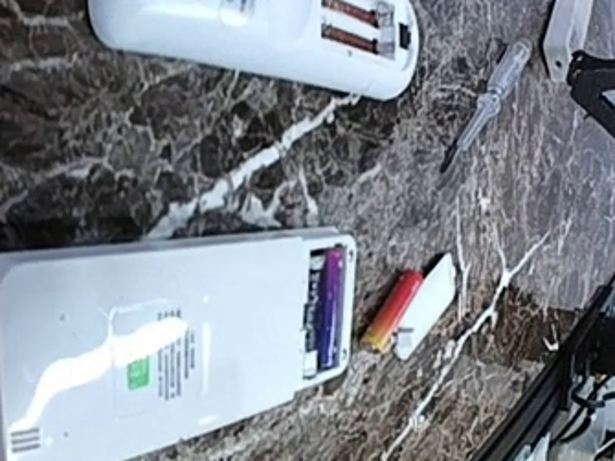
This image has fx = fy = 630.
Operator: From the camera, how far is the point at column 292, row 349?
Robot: 19.8 centimetres
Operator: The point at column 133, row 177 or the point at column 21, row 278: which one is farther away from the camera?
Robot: the point at column 133, row 177
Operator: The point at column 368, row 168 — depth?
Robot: 25.4 centimetres
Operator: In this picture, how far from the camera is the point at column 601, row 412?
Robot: 79.2 centimetres
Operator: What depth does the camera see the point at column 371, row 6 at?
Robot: 21.4 centimetres
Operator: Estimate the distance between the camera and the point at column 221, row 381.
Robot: 17.3 centimetres
